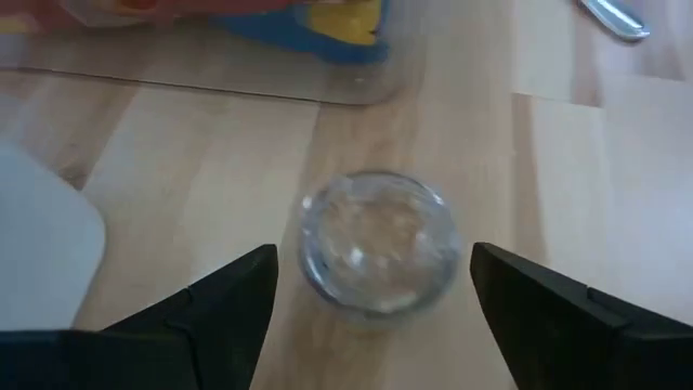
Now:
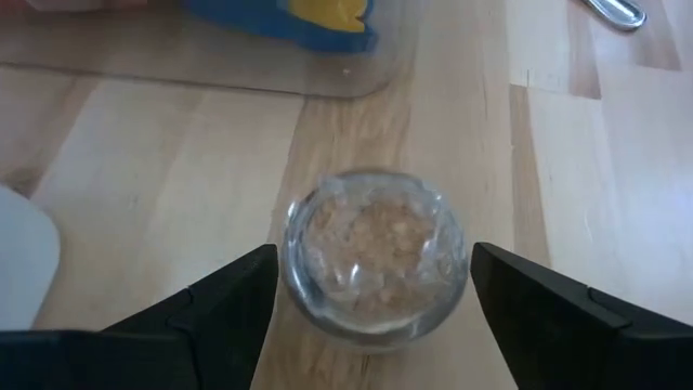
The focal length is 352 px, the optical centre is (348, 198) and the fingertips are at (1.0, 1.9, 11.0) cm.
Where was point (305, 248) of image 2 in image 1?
[319, 236]
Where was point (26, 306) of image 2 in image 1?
[73, 289]
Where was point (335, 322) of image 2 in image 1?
[343, 299]
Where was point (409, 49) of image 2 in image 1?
[419, 59]
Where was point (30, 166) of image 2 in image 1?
[80, 162]
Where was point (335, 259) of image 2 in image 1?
[343, 246]
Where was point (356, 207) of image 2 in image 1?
[363, 202]
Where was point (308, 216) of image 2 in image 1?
[321, 209]
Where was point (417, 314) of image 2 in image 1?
[413, 293]
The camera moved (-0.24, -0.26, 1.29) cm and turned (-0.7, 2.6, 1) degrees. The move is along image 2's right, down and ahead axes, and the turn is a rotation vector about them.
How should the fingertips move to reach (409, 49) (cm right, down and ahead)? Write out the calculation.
In image 1: (419, 59)
Lens distortion: small
Without the rotation = (419, 59) rotated by (0.7, -2.6, -1) degrees = (400, 54)
Shift in x = 400 - 409 = -9 px, too small to triangulate
Depth by eye ≈ 16.6 cm
Right of the camera = (x - centre x) × depth / focal length = (409 - 348) × 16.6 / 352 = 2.9 cm
Down from the camera = (y - centre y) × depth / focal length = (49 - 198) × 16.6 / 352 = -7.0 cm
From the fingertips = (right, down, depth) - fingertips = (2.9, -7.0, 16.6) - (1.0, 1.9, 11.0) = (1.9, -8.9, 5.6) cm
Between the fingers? no
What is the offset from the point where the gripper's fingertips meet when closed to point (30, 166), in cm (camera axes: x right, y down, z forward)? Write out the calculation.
In image 1: (80, 162)
Lens distortion: small
Without the rotation = (80, 162) rotated by (0.7, -2.6, -1) degrees = (53, 161)
Shift in x = 53 - 30 = 23 px
Pixels from centre = 53 - 348 = -295 px
Depth = (focal length × move right - pixels from centre × move ahead) / shift = (352 × (-0.24) - (-295) × 1.29) / 23 = (-84.48 - (-380.55)) / 23 = 296.07 / 23 = 12.9 cm
Right of the camera = (x - centre x) × depth / focal length = (30 - 348) × 12.9 / 352 = -11.7 cm
Down from the camera = (y - centre y) × depth / focal length = (166 - 198) × 12.9 / 352 = -1.2 cm
From the fingertips = (right, down, depth) - fingertips = (-11.7, -1.2, 12.9) - (1.0, 1.9, 11.0) = (-12.7, -3.1, 1.9) cm
Between the fingers? no
